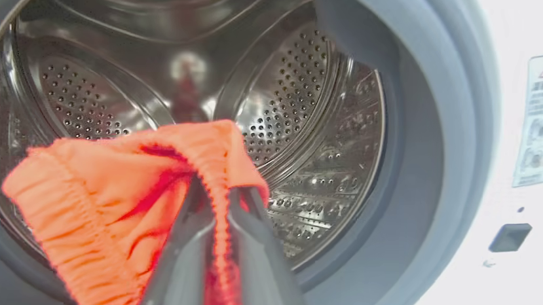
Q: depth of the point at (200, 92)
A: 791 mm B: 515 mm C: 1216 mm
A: B
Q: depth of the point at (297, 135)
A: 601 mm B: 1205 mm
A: A
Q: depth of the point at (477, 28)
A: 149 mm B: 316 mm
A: A
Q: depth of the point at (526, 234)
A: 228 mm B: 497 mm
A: A
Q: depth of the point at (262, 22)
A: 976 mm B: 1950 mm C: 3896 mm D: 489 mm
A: D
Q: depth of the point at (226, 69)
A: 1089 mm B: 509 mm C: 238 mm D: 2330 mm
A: B
